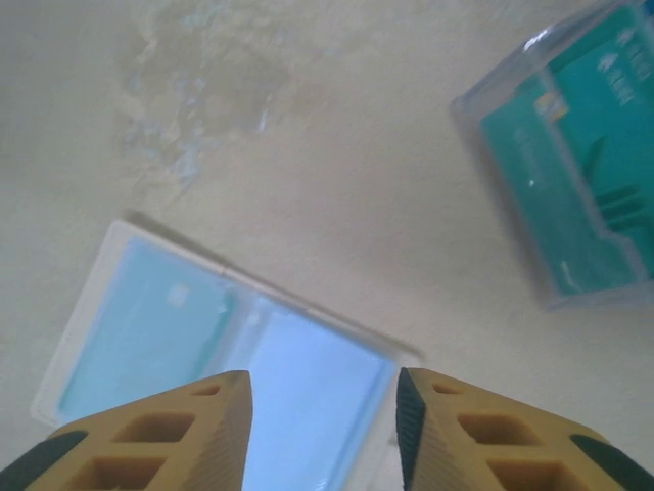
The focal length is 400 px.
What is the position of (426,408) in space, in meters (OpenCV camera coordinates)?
(0.018, 0.030, 0.072)

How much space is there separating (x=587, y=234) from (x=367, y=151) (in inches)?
3.91

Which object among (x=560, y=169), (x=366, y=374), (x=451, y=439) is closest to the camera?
(x=451, y=439)

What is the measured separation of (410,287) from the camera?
18.8cm

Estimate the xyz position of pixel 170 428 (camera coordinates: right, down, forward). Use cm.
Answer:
(-2.8, 3.4, 7.3)

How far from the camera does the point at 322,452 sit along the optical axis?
18.7 centimetres

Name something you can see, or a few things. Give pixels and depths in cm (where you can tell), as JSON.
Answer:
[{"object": "credit cards", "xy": [154, 327], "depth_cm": 19.4}, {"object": "clear plastic tray", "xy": [480, 123]}]

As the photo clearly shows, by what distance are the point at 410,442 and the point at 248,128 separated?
159 millimetres

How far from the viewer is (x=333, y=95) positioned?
19.4cm

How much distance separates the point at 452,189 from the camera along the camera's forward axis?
188 millimetres

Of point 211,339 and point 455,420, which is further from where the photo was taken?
point 211,339

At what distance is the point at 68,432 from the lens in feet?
0.211

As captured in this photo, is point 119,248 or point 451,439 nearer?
point 451,439

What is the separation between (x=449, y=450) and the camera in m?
0.061

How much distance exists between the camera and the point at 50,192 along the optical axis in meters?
0.203

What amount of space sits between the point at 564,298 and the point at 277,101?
0.533 feet

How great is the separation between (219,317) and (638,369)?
193mm

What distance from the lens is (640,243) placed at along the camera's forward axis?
146mm
